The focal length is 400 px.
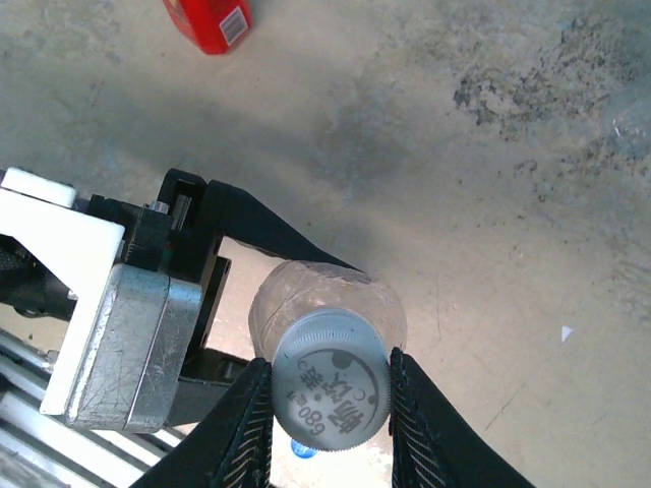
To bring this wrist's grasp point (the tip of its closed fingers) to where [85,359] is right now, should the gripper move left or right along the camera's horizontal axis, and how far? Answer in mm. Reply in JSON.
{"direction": "left", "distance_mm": 64}

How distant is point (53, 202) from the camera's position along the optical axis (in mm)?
104

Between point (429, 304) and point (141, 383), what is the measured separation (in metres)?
0.281

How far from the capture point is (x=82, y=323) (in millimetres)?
104

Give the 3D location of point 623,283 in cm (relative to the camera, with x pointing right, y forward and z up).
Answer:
(26.3, 34.8, -3.7)

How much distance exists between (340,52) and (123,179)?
0.235m

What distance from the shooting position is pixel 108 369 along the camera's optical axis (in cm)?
10.5

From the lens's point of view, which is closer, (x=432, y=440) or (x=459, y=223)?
(x=432, y=440)

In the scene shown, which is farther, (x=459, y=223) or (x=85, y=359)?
(x=459, y=223)

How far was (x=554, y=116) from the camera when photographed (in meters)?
0.364

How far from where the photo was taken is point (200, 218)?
17.5 centimetres

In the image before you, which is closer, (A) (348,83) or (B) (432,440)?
(B) (432,440)

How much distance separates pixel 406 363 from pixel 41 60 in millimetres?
462

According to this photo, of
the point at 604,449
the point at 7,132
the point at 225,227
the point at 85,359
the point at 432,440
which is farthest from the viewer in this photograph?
the point at 7,132

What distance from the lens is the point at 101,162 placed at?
1.215 feet

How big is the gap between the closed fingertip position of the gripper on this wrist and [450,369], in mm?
282

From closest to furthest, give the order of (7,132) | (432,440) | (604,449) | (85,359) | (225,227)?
(432,440), (85,359), (225,227), (604,449), (7,132)

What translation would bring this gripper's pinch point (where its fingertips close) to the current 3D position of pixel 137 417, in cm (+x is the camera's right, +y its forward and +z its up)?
(-5.3, 1.3, -1.6)

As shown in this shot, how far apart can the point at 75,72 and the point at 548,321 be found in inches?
19.51

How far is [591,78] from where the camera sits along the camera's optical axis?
36.7cm

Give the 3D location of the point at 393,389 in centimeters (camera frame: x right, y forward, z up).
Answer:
(1.5, 8.9, -3.3)

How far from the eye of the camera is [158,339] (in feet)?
0.362

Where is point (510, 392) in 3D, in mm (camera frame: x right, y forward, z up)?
(159, 342, -131)

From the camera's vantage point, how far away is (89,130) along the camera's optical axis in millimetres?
374

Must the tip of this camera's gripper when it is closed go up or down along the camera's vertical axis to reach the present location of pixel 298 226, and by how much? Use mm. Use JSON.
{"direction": "up", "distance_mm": 47}

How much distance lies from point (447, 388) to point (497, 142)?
0.738 ft

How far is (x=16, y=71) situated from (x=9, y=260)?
1.090 ft
